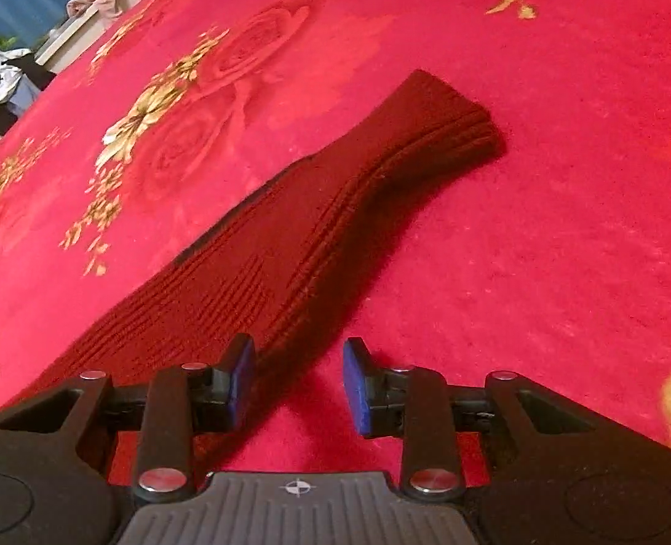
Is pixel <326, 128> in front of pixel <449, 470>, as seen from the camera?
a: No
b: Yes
a

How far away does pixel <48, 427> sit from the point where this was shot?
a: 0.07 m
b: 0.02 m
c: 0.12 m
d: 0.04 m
a

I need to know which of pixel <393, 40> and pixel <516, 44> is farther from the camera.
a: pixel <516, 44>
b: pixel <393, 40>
b

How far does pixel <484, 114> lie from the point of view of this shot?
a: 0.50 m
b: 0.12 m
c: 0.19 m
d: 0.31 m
c

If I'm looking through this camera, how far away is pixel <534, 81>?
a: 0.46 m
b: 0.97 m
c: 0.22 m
c

